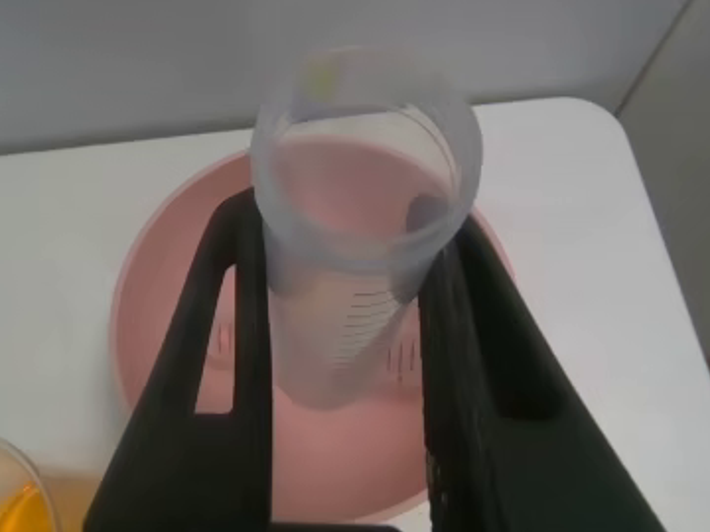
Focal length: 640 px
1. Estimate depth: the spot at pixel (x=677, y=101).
About 383 mm
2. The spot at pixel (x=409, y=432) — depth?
About 266 mm
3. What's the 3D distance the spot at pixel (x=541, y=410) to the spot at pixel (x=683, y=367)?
About 251 mm
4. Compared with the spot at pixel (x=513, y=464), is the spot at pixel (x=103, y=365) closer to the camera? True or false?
False
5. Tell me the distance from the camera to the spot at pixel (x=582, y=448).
About 79 mm
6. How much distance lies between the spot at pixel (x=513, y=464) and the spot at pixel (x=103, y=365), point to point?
About 261 mm
